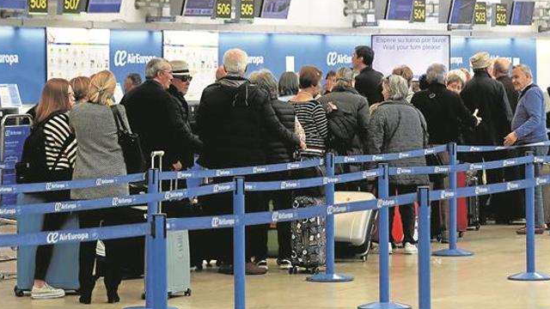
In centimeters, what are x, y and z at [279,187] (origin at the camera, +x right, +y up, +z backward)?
(3, -23, -1024)

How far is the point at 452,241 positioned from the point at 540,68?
16.8m

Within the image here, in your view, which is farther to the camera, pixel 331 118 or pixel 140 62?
pixel 140 62

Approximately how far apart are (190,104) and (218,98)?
21.2ft

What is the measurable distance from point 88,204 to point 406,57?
481 inches

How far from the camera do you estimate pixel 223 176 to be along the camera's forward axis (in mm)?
11649

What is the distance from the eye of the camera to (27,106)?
17834mm

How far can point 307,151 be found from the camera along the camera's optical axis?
12.4 meters

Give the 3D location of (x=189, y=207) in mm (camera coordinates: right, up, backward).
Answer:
(-654, -404, -11454)

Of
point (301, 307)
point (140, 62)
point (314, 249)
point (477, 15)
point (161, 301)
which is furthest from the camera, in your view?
point (477, 15)

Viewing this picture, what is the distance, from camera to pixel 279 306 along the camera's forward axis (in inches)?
397

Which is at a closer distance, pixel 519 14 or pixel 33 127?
pixel 33 127

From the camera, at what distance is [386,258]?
965 centimetres

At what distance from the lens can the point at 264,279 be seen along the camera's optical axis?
11631 millimetres

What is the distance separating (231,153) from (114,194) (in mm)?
1752

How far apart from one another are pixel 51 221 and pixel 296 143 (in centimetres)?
217

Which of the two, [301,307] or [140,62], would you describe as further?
[140,62]

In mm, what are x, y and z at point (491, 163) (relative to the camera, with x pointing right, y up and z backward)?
(1806, -75, -12466)

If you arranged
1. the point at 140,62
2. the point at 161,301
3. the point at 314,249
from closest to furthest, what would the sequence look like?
the point at 161,301
the point at 314,249
the point at 140,62

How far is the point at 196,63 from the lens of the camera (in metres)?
20.8

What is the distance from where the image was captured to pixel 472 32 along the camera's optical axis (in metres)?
26.9

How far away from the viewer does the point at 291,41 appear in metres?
22.7

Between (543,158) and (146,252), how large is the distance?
413 centimetres
